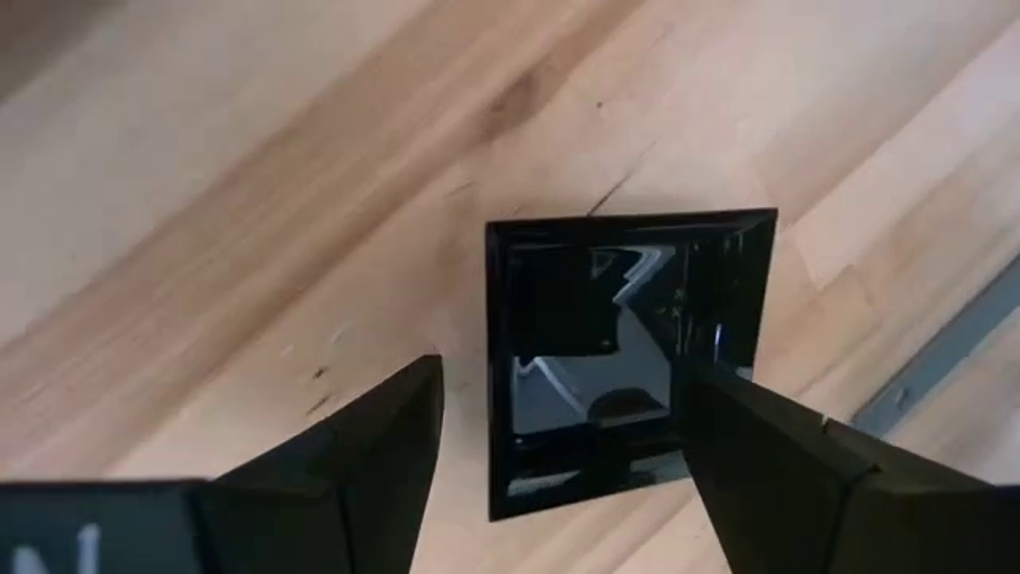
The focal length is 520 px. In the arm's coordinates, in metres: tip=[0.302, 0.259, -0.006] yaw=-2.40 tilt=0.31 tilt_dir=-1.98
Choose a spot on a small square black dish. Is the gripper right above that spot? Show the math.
Small square black dish: at (628, 294)
Spot straight below the gripper: (560, 381)
Gap right in the picture ~ 0.015 m
Gap up in the picture ~ 0.018 m
Picture right, in the arm's axes = (cos(yaw), sin(yaw)) = (cos(-2.40), sin(-2.40)) = (-0.737, -0.675)
Picture up, in the arm's axes = (-sin(yaw), cos(yaw)) = (0.675, -0.737)
Move = gap right * picture right + gap up * picture up = 0.015 * (-0.737, -0.675) + 0.018 * (0.675, -0.737) = (0.001, -0.023) m
New position = tip + move = (0.302, 0.259) + (0.001, -0.023) = (0.303, 0.236) m
Length of the move = sqrt(0.001**2 + (-0.023)**2) = 0.023 m
Lined up (within 0.02 m)? 0.023 >= 0.02, so no
